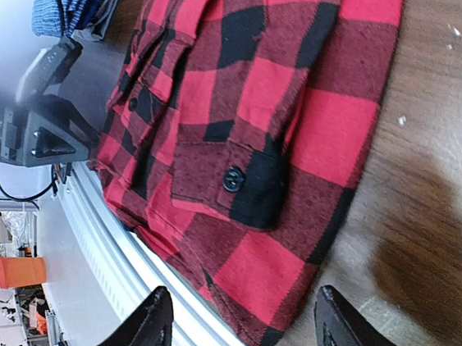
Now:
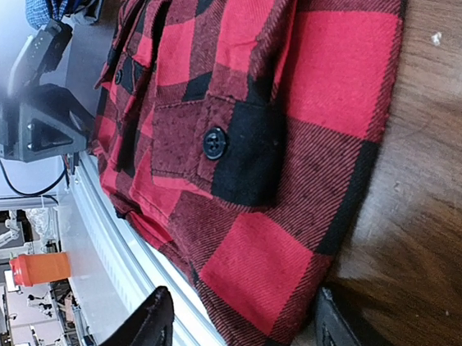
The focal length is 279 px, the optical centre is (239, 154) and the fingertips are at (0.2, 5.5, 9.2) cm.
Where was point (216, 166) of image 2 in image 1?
[234, 197]
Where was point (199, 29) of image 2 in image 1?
[221, 83]
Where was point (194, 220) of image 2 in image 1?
[209, 237]
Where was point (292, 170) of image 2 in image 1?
[292, 204]
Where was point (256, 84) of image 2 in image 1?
[273, 143]
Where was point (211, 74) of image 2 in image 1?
[232, 124]
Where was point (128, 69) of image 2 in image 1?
[145, 100]
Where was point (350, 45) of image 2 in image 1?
[341, 121]
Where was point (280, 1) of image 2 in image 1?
[296, 82]
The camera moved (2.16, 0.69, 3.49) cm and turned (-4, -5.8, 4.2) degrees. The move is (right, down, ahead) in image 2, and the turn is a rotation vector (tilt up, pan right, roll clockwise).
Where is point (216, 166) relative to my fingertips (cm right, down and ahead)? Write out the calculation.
In image 1: (234, 197)
Lens distortion: small
Without the rotation = (234, 197) rotated by (4, 5.8, -4.2) degrees = (265, 177)
Disparity in x = 265 − 216 = 49 px
Pixels from centre = 265 − 239 = 26 px
Depth = (focal length × move right − pixels from centre × move ahead) ÷ disparity = (279 × 2.16 − 26 × 3.49) ÷ 49 = (602.64 − 90.74) ÷ 49 = 511.9 ÷ 49 = 10.4 cm
Right of the camera = (x − centre x) × depth ÷ focal length = (216 − 239) × 10.4 ÷ 279 = -0.9 cm
Down from the camera = (y − centre y) × depth ÷ focal length = (166 − 154) × 10.4 ÷ 279 = 0.4 cm
Offset = (right, down, depth) − fingertips = (-0.9, 0.4, 10.4) − (0.2, 5.5, 9.2) = (-1.1, -5.1, 1.2) cm
If I closed now, would that point be between the fingertips? no
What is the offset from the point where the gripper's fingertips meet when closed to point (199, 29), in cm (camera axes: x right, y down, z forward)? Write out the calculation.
In image 1: (221, 83)
Lens distortion: noticeable, but triangulation still works here
Without the rotation = (221, 83) rotated by (4, 5.8, -4.2) degrees = (243, 63)
Disparity in x = 243 − 199 = 44 px
Pixels from centre = 243 − 239 = 4 px
Depth = (focal length × move right − pixels from centre × move ahead) ÷ disparity = (279 × 2.16 − 4 × 3.49) ÷ 44 = (602.64 − 13.96) ÷ 44 = 588.68 ÷ 44 = 13.4 cm
Right of the camera ≈ -2.1 cm
Down from the camera ≈ -6.5 cm
Offset = (right, down, depth) − fingertips = (-2.1, -6.5, 13.4) − (0.2, 5.5, 9.2) = (-2.3, -12.0, 4.2) cm
If I closed now, would that point be between the fingertips? no
